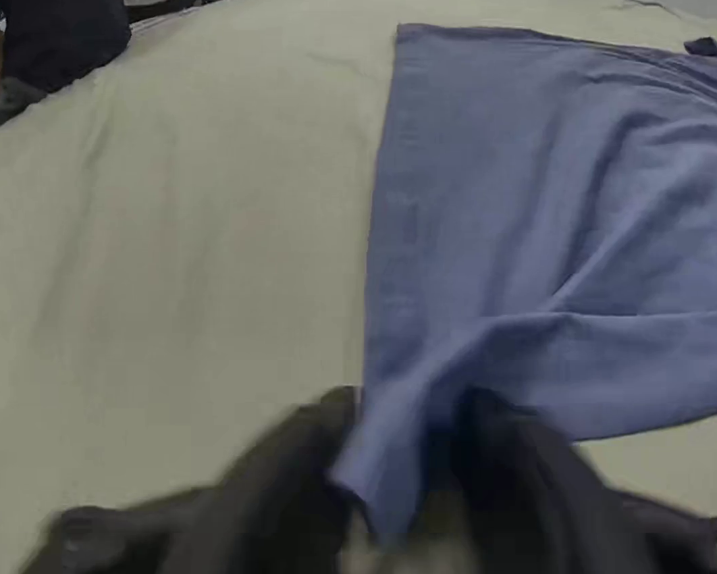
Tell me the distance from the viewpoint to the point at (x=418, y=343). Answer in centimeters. Around 15.5 centimeters.
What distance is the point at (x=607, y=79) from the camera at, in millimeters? Around 262 millimeters.
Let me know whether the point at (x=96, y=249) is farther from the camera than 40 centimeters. Nope.
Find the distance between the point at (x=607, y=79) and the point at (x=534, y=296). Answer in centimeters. Around 25.8 centimeters.
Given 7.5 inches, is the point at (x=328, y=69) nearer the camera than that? Nope.
